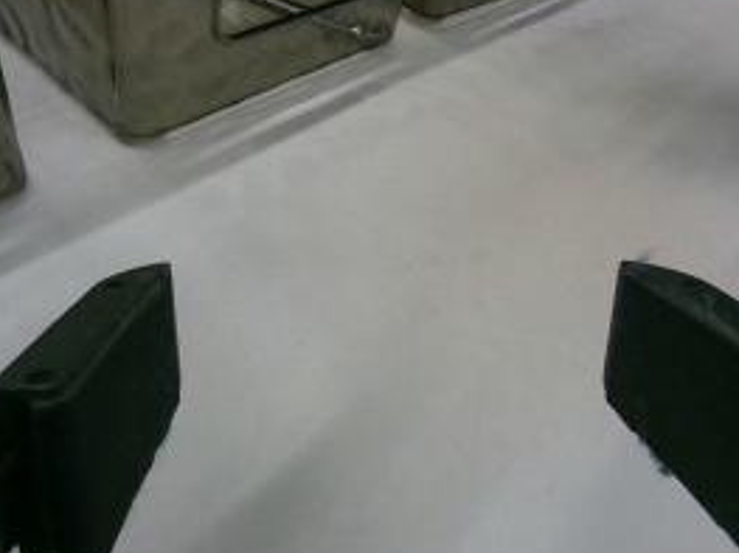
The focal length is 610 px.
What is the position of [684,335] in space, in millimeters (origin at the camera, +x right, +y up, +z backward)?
(42, -8, -83)

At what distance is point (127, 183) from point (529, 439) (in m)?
0.147

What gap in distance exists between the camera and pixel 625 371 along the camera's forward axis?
0.096 m

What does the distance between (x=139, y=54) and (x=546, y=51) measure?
220 millimetres

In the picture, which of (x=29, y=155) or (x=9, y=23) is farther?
(x=9, y=23)

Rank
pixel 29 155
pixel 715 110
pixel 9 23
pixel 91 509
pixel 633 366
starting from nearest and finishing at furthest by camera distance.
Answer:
pixel 91 509 → pixel 633 366 → pixel 29 155 → pixel 9 23 → pixel 715 110

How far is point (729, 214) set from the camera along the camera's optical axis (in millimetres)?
259

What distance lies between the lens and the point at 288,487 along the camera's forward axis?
0.146 metres

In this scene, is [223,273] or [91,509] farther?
[223,273]

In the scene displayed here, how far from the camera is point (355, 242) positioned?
20.3cm

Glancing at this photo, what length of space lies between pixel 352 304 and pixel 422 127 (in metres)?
0.102

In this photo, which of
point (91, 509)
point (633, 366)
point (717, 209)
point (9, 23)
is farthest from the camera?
point (717, 209)

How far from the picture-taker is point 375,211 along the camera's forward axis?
214mm

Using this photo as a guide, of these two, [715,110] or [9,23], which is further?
[715,110]

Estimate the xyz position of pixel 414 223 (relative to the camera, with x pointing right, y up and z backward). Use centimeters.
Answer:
(1.6, 1.9, -21.5)

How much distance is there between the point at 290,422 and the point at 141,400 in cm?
8.3

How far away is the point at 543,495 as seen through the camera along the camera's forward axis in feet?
0.523

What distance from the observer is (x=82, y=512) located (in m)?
0.064

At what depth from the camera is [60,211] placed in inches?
7.24

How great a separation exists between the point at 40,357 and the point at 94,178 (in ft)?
0.479

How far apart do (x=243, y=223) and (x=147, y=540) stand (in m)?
0.100

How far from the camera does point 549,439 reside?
0.170m

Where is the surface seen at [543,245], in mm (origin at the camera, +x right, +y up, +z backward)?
(62, 11, -221)
